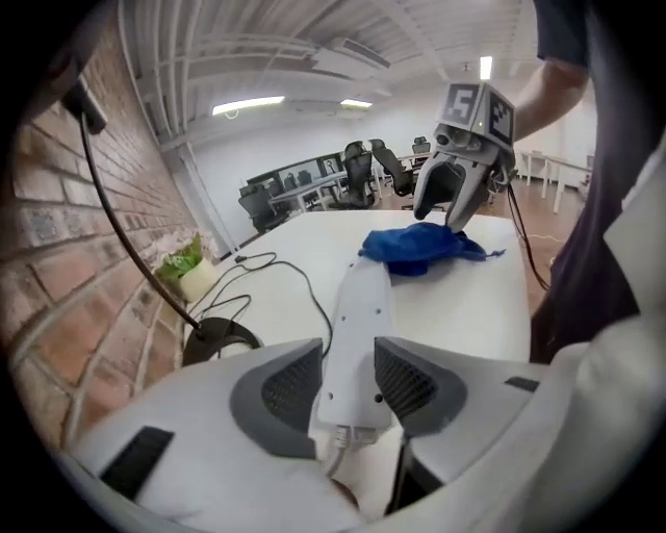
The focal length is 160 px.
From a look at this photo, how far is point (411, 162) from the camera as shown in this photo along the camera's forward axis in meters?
3.534

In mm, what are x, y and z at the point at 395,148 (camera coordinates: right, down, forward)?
(1467, -3312, 3962)

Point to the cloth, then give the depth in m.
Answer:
[417, 248], 0.198 m

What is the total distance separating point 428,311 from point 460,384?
13.1 cm

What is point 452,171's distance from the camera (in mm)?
187

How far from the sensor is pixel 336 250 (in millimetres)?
347

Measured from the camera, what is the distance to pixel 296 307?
23.0cm

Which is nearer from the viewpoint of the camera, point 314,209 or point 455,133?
point 455,133

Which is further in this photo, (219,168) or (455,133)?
(219,168)

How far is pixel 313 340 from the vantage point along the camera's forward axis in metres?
0.101

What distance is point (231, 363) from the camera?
60mm

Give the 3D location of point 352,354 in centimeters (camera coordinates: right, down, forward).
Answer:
(0.6, 9.2, 14.1)

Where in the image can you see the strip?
(358,322)

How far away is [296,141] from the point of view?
3500mm

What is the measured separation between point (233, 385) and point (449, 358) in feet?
0.333

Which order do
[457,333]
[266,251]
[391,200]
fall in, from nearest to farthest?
[457,333] → [266,251] → [391,200]

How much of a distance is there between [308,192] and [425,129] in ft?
12.375

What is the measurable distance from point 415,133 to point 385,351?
5.219m

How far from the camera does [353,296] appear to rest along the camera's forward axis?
0.205 metres
